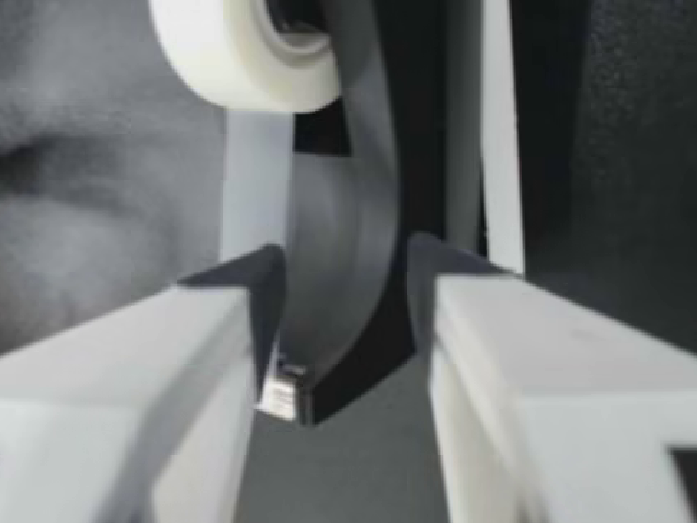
Q: How far away from the viewer does the surface at column 132, row 56 sit?
A: 289 mm.
Q: How far away from the viewer does the surface at column 601, row 6 sit?
A: 194 mm.
Q: How far away from the viewer does the surface at column 266, row 52 sit?
A: 183 mm.
Q: How far away from the viewer does the surface at column 587, row 188 sit?
A: 210 mm.
Q: How far away from the viewer does the surface at column 102, row 142 sit?
A: 314 mm.
